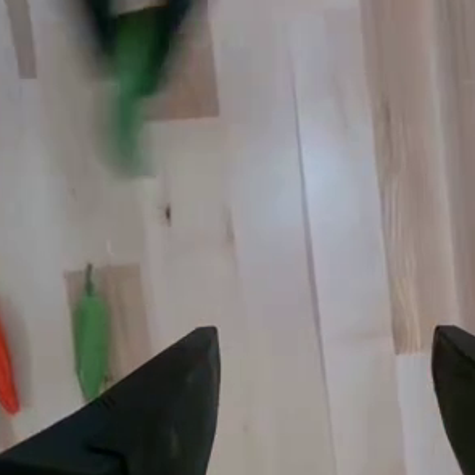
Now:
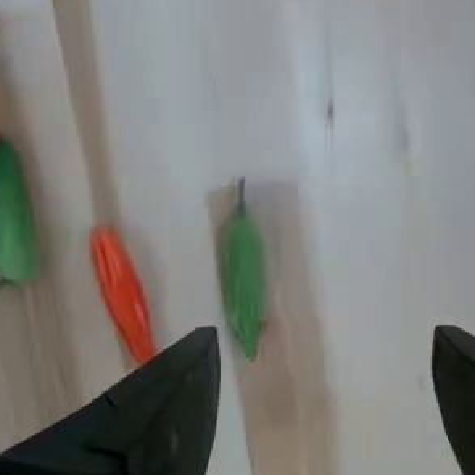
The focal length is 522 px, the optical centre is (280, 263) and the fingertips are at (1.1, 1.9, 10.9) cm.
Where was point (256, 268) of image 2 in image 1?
[102, 333]
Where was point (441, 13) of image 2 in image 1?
[263, 140]
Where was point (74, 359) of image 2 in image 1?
out of view
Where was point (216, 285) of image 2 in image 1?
[71, 348]
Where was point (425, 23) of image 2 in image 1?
[250, 147]
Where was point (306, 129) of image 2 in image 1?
[149, 227]
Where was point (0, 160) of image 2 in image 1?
out of view
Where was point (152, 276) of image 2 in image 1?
[18, 340]
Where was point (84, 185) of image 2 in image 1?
out of view
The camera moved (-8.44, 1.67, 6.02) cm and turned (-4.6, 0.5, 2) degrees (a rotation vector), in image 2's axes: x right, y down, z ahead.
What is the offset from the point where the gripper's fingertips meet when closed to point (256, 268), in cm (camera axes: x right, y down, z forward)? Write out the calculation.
In image 1: (102, 333)
Lens distortion: small
Corrected for the turn = (102, 333) rotated by (4.6, -0.5, -2) degrees = (100, 297)
Parallax in x = 100 - 256 = -156 px
Pixels from centre = 100 - 280 = -180 px
Depth = (focal length · move right - pixels from centre · move ahead) / parallax = (522 · (-8.44) - (-180) · 6.02) / (-156) = (-4405.68 - (-1083.6)) / (-156) = -3322.08 / (-156) = 21.3 cm
Right of the camera = (x - centre x) · depth / focal length = (256 - 280) · 21.3 / 522 = -1.0 cm
Down from the camera = (y - centre y) · depth / focal length = (268 - 263) · 21.3 / 522 = 0.2 cm
From the fingertips = (right, down, depth) - fingertips = (-1.0, 0.2, 21.3) - (1.1, 1.9, 10.9) = (-2.1, -1.7, 10.4) cm
Between the fingers? no
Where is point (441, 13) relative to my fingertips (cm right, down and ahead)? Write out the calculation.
In image 1: (263, 140)
Lens distortion: small
Corrected for the turn = (263, 140) rotated by (4.6, -0.5, -2) degrees = (253, 96)
Parallax in x = 253 - 441 = -188 px
Pixels from centre = 253 - 280 = -27 px
Depth = (focal length · move right - pixels from centre · move ahead) / parallax = (522 · (-8.44) - (-27) · 6.02) / (-188) = (-4405.68 - (-162.54)) / (-188) = -4243.14 / (-188) = 22.6 cm
Right of the camera = (x - centre x) · depth / focal length = (441 - 280) · 22.6 / 522 = 7.0 cm
Down from the camera = (y - centre y) · depth / focal length = (13 - 263) · 22.6 / 522 = -10.8 cm
From the fingertips = (right, down, depth) - fingertips = (7.0, -10.8, 22.6) - (1.1, 1.9, 10.9) = (5.9, -12.7, 11.7) cm
Between the fingers? no
